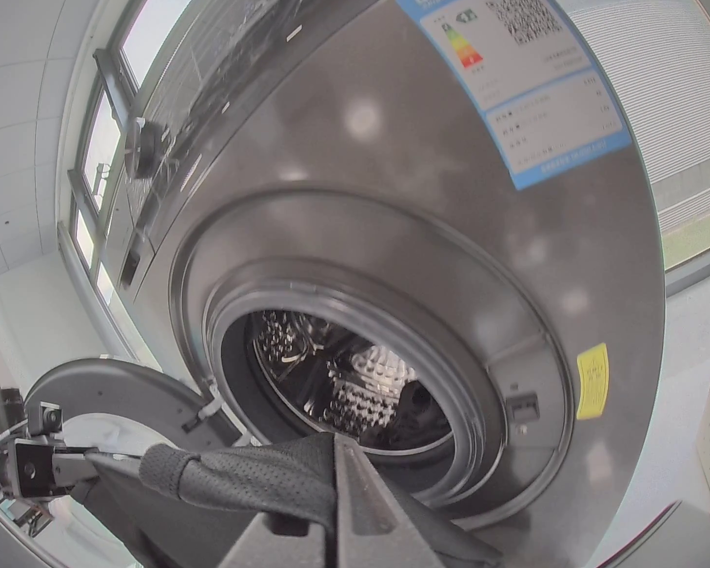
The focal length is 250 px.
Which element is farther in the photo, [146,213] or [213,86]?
[146,213]

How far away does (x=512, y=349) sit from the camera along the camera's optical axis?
0.142m

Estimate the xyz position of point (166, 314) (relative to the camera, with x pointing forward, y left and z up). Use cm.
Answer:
(29.4, 26.2, -4.0)

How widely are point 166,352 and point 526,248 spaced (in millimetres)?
487

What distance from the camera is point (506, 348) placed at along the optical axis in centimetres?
14.3

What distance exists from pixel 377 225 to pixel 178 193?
0.178 m

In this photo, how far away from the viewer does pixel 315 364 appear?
0.581 metres

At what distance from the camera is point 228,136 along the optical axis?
0.489 ft

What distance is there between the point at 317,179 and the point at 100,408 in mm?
433

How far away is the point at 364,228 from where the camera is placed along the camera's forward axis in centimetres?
15.1

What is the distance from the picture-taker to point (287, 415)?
1.217 feet

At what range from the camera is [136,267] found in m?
0.279

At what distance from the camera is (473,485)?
0.645 ft

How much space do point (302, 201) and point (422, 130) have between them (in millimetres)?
83

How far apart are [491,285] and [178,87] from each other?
26.5 cm

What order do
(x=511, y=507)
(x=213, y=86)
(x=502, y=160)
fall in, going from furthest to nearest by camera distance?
1. (x=511, y=507)
2. (x=213, y=86)
3. (x=502, y=160)

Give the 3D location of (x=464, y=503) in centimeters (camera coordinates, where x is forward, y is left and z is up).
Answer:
(21.3, -13.1, -23.8)

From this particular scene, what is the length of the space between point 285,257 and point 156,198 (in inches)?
6.12

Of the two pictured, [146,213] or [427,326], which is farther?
[146,213]

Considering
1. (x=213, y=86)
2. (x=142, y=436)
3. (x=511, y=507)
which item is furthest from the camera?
(x=142, y=436)

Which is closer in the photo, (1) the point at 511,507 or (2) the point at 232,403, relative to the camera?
(1) the point at 511,507

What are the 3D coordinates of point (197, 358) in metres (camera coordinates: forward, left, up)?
(0.318, 0.230, -0.108)

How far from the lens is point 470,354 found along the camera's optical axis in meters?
0.156
